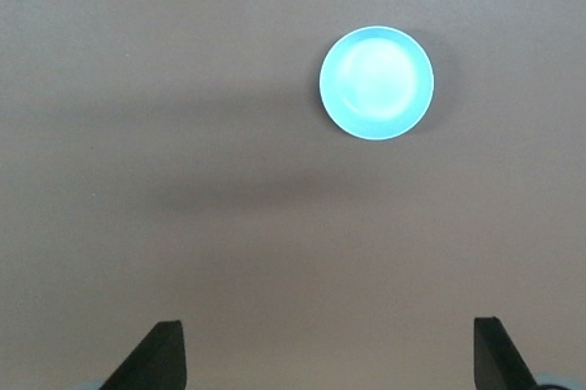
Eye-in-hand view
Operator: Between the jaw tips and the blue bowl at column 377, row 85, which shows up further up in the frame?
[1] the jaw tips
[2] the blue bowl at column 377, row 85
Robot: 2
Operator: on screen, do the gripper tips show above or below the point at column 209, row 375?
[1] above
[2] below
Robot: 1
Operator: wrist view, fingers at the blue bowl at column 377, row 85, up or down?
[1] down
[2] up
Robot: 2
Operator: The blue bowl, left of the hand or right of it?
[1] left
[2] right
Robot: 2
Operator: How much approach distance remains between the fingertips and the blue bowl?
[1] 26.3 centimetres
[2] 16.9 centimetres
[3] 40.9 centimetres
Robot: 3
